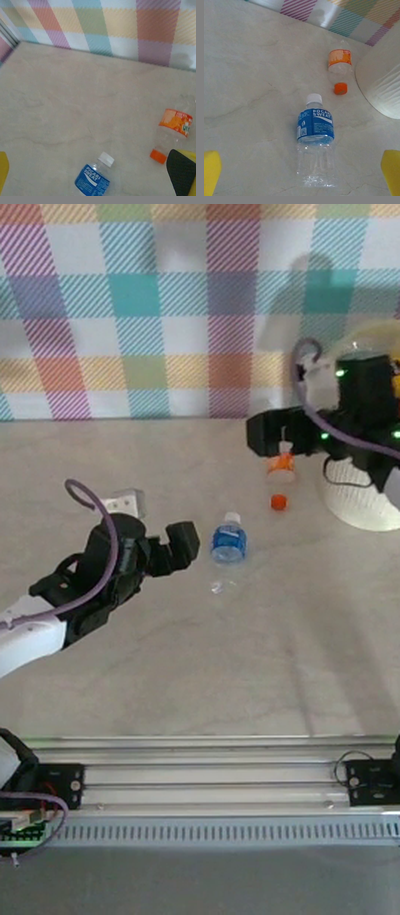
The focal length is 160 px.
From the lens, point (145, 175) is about 349 mm away.
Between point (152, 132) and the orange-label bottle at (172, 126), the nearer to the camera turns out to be the orange-label bottle at (172, 126).
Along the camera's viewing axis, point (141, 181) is 345 mm out.
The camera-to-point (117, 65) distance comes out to 512 mm.
